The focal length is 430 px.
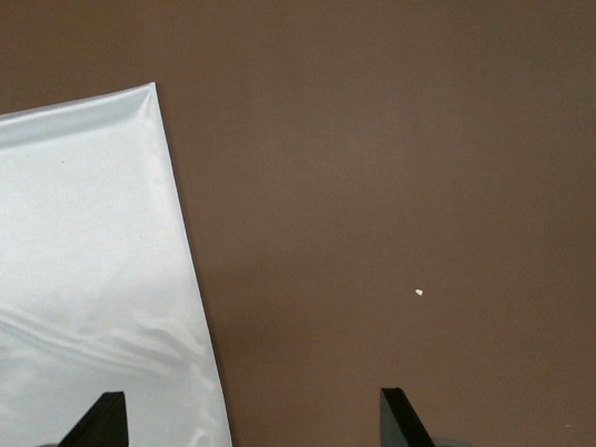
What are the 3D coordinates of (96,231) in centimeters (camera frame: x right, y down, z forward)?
(-28.2, 1.2, 58.9)

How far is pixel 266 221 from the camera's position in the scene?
1.963ft

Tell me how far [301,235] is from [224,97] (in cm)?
21.7

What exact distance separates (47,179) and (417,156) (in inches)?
20.19

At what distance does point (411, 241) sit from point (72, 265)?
0.476 m

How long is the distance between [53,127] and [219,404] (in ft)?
1.481

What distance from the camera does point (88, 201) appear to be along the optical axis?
587 millimetres

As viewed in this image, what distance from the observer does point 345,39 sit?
1.941 ft

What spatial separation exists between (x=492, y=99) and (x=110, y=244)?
0.562 m

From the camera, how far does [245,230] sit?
59.8 centimetres

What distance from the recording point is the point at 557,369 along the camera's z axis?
618 mm

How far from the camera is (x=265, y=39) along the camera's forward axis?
0.589m

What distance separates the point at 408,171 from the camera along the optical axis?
601 mm

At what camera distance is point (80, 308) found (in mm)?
592

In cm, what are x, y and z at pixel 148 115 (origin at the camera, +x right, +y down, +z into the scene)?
(-20.5, -14.8, 58.5)

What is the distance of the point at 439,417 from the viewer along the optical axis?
0.616 m

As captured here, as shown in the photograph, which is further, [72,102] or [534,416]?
[534,416]

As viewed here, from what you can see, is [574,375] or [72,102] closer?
[72,102]

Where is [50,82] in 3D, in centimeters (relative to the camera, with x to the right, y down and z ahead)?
(-34.0, -19.3, 58.2)

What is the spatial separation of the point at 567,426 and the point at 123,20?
2.786 ft
